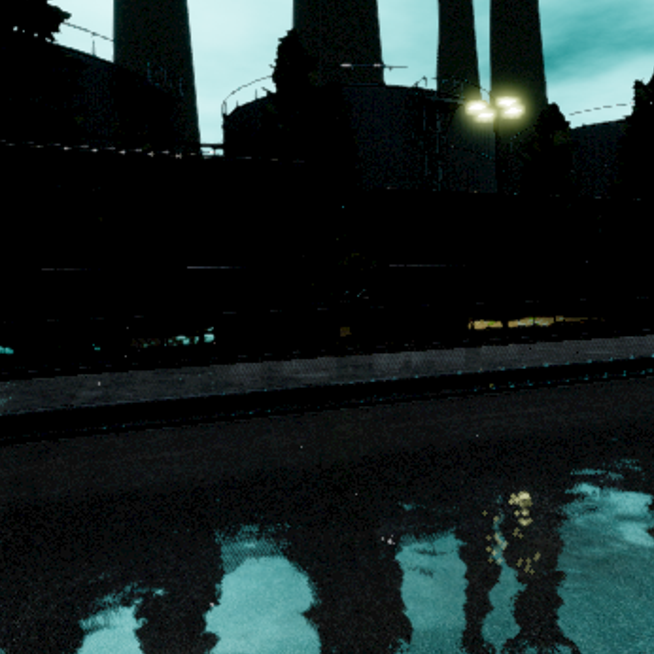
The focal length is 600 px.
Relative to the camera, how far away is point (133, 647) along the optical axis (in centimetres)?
257

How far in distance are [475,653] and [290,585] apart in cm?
104

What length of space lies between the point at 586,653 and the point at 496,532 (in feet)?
4.07

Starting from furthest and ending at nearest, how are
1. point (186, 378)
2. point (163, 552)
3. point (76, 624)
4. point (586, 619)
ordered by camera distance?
point (186, 378)
point (163, 552)
point (76, 624)
point (586, 619)

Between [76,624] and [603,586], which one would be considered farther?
[76,624]

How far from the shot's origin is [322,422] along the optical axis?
724 cm

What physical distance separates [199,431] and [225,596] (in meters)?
4.36

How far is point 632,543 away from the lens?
300 centimetres

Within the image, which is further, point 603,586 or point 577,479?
point 577,479

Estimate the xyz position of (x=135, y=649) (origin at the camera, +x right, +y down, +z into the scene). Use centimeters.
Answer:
(-72, 126, 255)

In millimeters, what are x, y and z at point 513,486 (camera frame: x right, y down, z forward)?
(1341, 1140, 4155)

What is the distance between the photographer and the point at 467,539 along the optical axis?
3.29 meters

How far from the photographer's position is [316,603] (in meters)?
2.75

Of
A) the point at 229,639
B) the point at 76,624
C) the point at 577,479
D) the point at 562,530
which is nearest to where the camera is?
the point at 229,639

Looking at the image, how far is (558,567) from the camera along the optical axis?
2.82m

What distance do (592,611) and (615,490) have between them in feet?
5.61

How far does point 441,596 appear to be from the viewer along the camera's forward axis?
268 centimetres

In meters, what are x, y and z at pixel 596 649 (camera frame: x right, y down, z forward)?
(1.01, 1.20, 2.13)

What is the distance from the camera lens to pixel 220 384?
31.3 feet

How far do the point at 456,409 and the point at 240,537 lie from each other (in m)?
4.41

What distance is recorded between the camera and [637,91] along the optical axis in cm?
3187

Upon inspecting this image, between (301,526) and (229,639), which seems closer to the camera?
(229,639)

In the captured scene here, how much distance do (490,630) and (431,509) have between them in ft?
4.90
